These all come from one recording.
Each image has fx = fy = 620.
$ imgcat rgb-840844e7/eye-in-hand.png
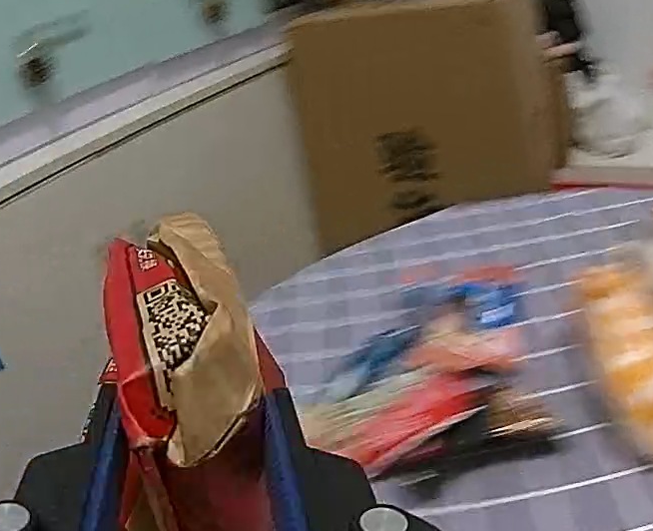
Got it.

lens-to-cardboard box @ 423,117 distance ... 43.0 inches
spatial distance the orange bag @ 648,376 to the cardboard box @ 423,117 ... 35.1 inches
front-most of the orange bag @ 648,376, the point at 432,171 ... the orange bag @ 648,376
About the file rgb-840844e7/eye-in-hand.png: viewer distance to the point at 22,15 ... 30.6 inches
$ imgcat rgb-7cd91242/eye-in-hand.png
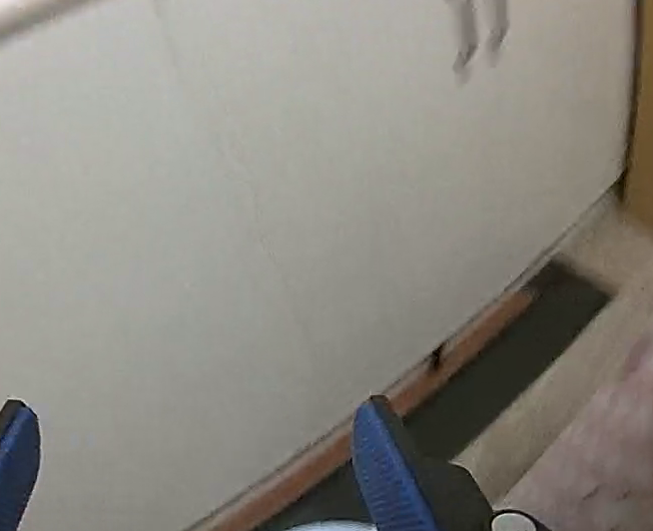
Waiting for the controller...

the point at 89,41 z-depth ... 16.6 inches
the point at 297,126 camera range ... 23.4 inches
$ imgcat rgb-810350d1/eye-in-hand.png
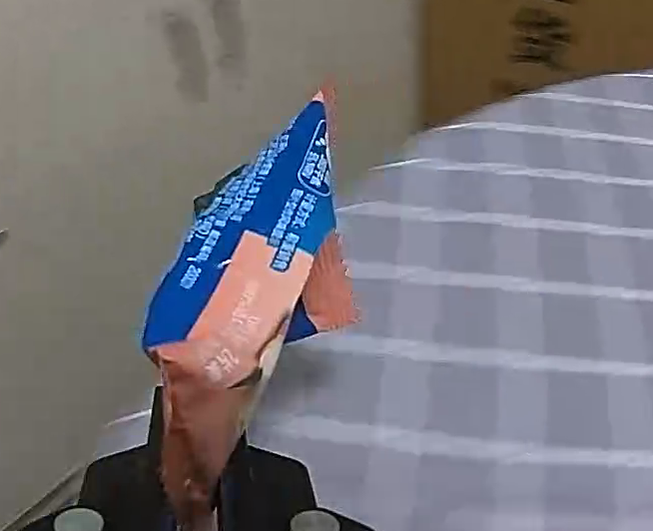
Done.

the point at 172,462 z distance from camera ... 3.6 inches
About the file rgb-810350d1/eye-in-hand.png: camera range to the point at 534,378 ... 7.5 inches
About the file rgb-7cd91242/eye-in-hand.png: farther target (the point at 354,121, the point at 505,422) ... the point at 505,422
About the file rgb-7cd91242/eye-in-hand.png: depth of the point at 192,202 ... 21.8 inches
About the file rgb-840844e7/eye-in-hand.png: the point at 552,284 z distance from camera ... 16.0 inches
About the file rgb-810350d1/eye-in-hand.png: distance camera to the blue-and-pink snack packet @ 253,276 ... 3.9 inches
